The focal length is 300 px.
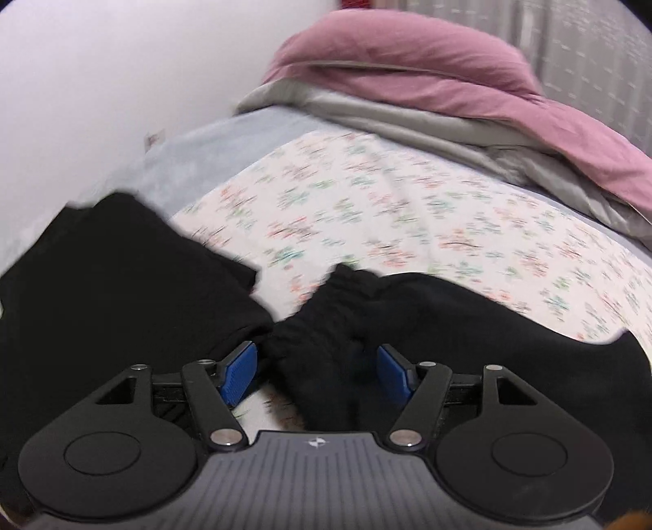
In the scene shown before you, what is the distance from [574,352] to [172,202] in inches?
20.05

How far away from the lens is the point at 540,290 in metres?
0.295

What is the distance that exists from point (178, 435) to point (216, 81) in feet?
4.552

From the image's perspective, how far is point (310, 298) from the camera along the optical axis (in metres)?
0.225

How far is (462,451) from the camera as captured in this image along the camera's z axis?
0.171 feet

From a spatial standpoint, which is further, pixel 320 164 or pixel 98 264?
pixel 320 164

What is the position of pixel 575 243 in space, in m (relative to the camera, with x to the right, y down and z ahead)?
(0.428, -0.060, 0.367)

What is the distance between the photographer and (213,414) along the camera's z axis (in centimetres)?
6.8

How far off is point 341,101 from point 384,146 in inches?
7.31

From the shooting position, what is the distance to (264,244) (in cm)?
33.2

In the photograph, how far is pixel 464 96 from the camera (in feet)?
1.585

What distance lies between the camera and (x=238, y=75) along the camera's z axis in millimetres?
1118

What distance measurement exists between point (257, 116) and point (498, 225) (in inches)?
22.67

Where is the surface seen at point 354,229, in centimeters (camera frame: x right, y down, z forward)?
(4.2, -5.9, 35.5)

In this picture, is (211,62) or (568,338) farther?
(211,62)

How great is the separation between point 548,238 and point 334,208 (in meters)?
0.329

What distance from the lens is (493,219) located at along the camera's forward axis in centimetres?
38.3

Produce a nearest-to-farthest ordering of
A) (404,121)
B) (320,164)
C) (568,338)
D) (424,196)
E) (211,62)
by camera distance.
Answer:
(568,338) < (424,196) < (320,164) < (404,121) < (211,62)

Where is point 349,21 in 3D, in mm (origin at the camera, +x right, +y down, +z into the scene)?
(76, -632, 541)

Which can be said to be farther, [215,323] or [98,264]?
[98,264]

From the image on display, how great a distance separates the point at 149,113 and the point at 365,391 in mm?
1181

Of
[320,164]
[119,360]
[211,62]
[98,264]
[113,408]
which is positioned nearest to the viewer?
[113,408]

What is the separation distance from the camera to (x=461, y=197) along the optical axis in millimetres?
414
